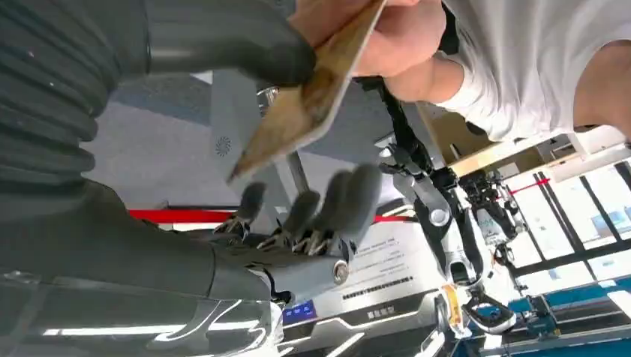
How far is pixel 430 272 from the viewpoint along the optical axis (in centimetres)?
685.9

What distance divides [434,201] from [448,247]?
0.231 m

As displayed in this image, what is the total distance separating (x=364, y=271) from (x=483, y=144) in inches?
231.86

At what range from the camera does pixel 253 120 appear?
1529mm

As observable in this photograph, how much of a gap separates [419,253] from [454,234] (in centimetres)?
585.7

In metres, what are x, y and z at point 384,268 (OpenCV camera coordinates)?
(1.569, 2.039, 7.351)

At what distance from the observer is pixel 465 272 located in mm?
1510

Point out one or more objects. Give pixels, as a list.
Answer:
- card [312, 97]

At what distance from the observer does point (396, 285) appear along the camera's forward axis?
7.171m

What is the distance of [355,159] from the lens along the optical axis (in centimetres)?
382.5

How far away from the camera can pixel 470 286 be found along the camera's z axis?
159.3cm

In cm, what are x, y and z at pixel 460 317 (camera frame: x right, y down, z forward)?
(76.6, 73.7, 169.8)

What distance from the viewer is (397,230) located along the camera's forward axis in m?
7.312

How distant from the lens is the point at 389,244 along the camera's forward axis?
24.147 feet
